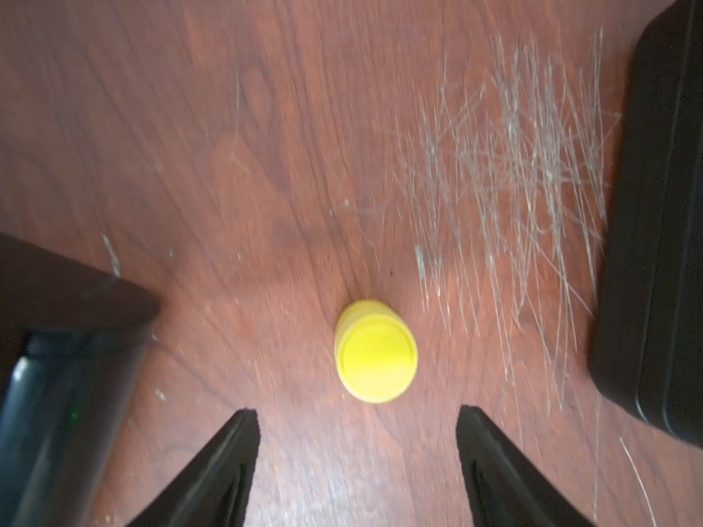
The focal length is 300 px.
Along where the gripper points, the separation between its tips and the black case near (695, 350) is 1.0 inches.
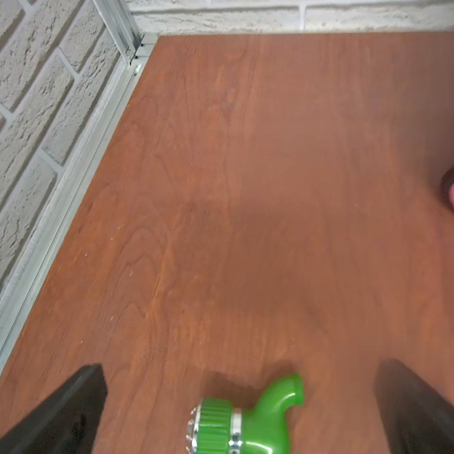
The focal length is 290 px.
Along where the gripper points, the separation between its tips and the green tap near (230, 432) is 1.8 inches.
